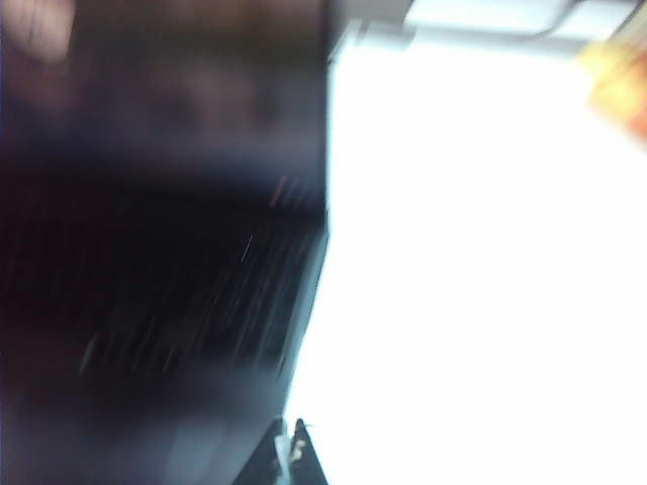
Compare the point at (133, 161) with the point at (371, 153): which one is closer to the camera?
the point at (133, 161)
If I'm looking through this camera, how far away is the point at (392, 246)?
about 0.397 meters
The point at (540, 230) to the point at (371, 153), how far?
about 0.181 meters
